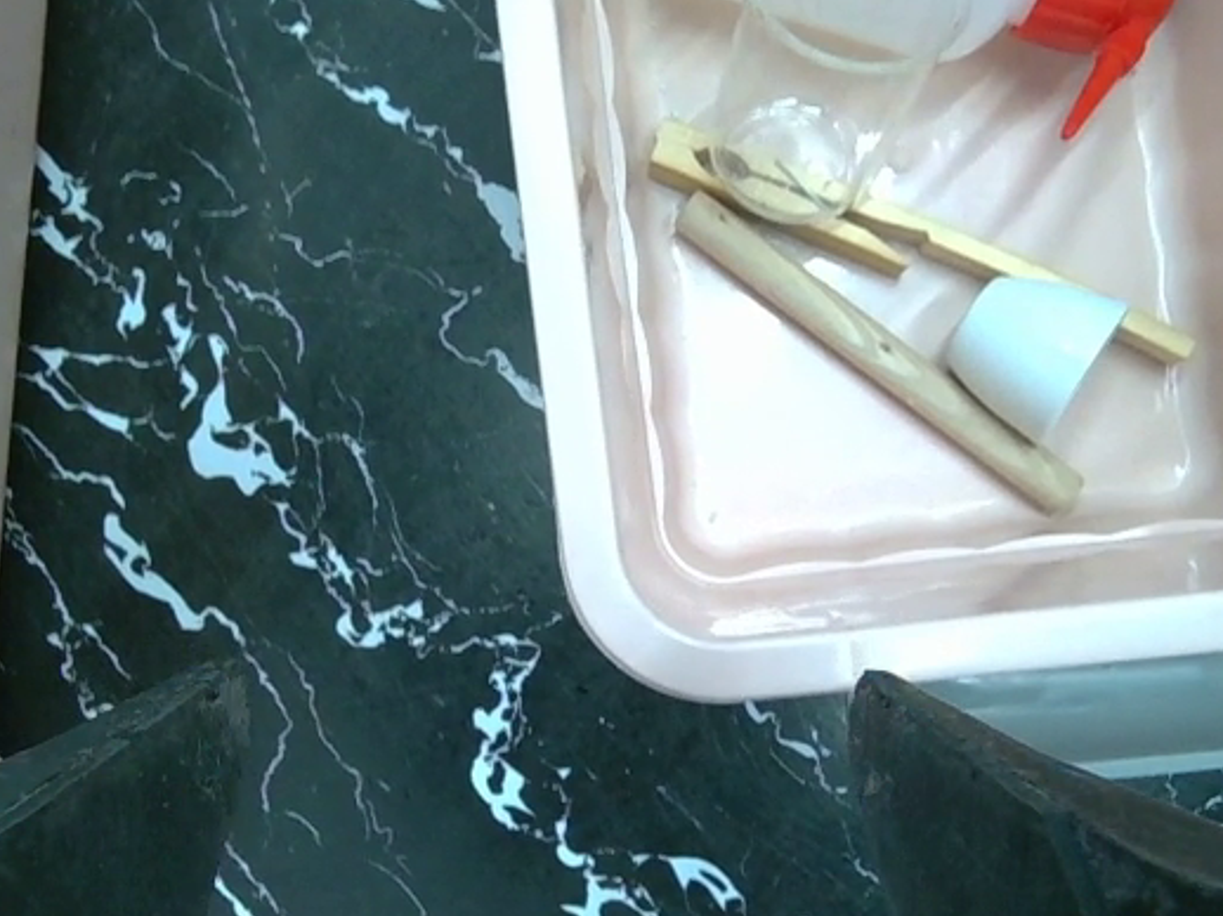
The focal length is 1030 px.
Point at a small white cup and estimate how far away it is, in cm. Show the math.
Location: (1025, 350)
Edges: (988, 408), (1064, 283)
Size in pixels = sqrt((1064 - 988)**2 + (408 - 283)**2) = 146 px
Actual size ~ 4.1 cm
Depth = focal length * actual size / size in pixels = 1030 * 4.1 / 146 = 28.9 cm
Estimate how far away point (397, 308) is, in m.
0.349
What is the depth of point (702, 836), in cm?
34.1
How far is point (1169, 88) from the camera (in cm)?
31.2
